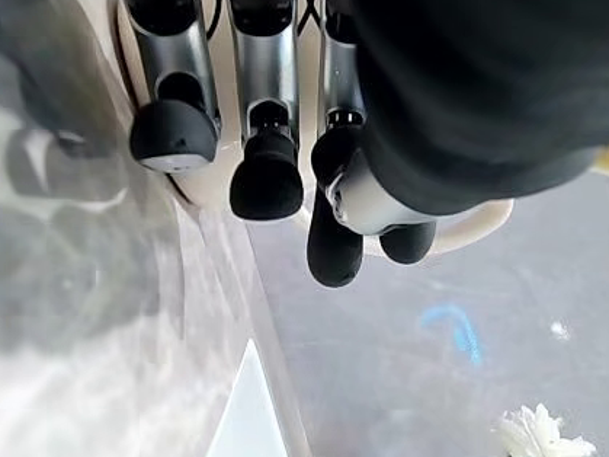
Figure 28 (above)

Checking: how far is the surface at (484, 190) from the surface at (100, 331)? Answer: ~73 mm
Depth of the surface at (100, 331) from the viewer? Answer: ~87 mm
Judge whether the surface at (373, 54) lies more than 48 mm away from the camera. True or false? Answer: true
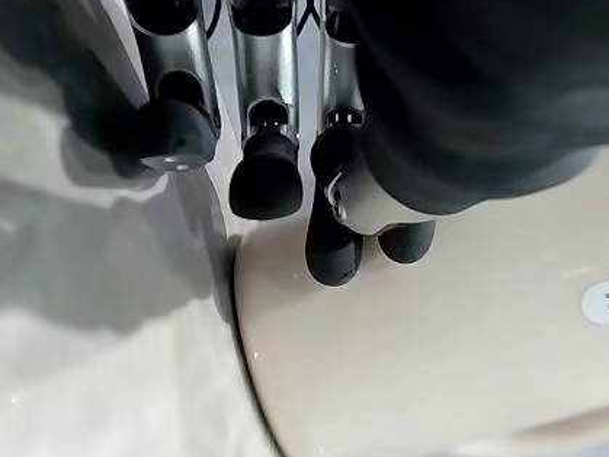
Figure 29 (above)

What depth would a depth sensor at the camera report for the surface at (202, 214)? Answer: ~148 mm
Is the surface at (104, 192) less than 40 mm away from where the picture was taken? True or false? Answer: false
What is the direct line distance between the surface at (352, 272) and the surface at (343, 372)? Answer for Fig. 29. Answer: ~32 mm
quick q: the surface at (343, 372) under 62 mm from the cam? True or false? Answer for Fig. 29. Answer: false
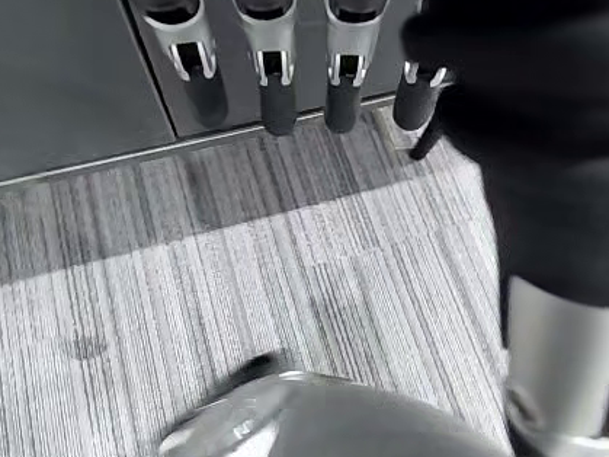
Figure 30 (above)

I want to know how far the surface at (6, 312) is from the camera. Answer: ~621 mm
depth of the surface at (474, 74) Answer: ~62 mm
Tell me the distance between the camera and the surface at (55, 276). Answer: ~634 mm
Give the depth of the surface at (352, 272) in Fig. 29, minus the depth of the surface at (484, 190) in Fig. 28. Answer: 66 mm
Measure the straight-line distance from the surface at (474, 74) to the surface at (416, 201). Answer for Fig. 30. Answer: ~626 mm
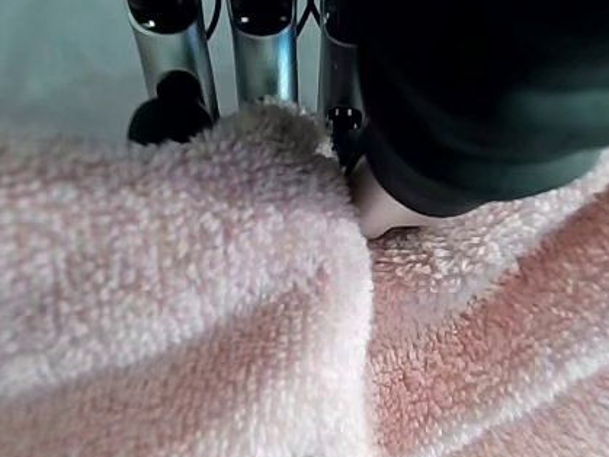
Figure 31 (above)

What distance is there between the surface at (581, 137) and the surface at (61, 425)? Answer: ~116 mm
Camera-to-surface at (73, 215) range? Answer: ~102 mm
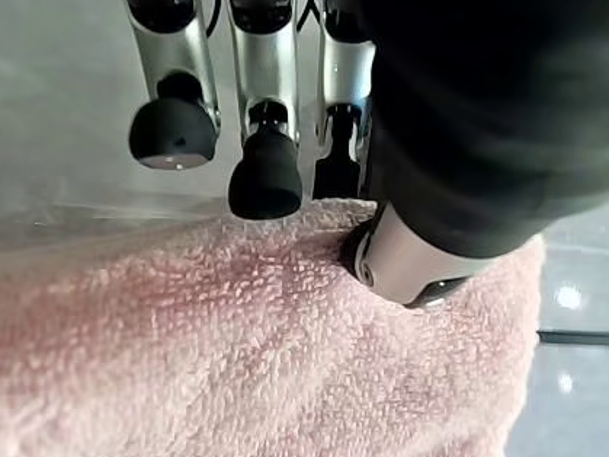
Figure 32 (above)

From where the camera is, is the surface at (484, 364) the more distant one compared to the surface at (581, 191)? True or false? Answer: true
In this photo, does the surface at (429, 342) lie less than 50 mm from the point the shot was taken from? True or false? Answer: false
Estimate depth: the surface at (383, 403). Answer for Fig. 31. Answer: ~99 mm
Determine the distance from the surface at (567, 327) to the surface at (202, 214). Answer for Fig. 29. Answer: ~117 mm
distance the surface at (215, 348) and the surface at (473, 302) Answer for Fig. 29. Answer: ~77 mm
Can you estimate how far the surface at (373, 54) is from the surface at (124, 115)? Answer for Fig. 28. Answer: ~91 mm
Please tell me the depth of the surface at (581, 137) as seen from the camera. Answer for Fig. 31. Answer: ~65 mm
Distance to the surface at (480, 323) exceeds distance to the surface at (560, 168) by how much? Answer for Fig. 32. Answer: ~62 mm
